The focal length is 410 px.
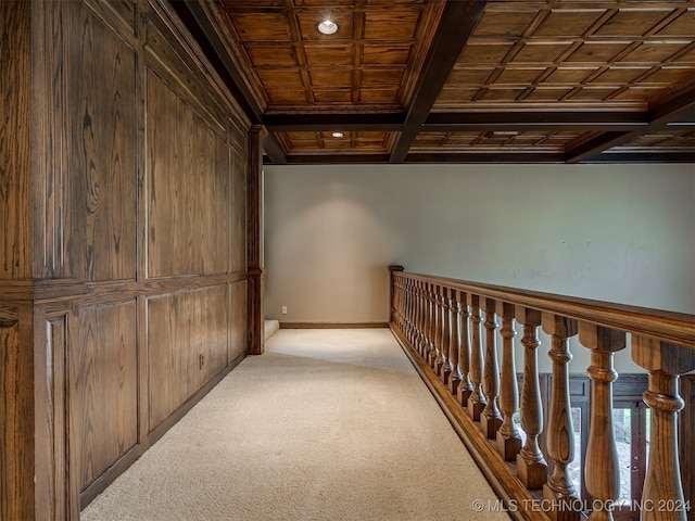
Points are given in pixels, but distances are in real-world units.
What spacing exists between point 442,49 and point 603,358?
231cm

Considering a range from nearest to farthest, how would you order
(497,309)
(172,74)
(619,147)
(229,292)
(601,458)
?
(601,458)
(497,309)
(172,74)
(229,292)
(619,147)

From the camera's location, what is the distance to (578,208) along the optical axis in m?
6.03

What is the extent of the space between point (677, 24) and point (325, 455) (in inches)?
139

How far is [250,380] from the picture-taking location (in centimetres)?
316

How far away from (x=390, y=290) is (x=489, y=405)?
401 centimetres

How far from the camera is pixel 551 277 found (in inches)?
237

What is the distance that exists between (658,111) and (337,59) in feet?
10.9

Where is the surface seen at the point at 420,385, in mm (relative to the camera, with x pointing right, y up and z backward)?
(538, -920, -2982)

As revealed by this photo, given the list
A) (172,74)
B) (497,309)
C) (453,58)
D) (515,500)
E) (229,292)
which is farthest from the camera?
(229,292)

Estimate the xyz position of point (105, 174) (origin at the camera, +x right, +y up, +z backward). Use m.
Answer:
(-0.97, 0.35, -1.63)

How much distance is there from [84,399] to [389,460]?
128 cm

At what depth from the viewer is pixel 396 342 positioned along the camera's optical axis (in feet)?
15.6

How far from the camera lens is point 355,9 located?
252 centimetres

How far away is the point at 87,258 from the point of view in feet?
5.03

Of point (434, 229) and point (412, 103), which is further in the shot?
point (434, 229)

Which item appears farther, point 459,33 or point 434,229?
point 434,229

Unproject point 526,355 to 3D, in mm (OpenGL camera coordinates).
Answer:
(634, -337, -1441)

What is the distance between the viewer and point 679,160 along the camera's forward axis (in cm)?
594

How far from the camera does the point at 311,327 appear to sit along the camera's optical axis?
19.5 ft

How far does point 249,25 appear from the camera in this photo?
2.67 m

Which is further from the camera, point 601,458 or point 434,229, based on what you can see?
point 434,229

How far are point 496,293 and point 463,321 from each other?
0.64 m
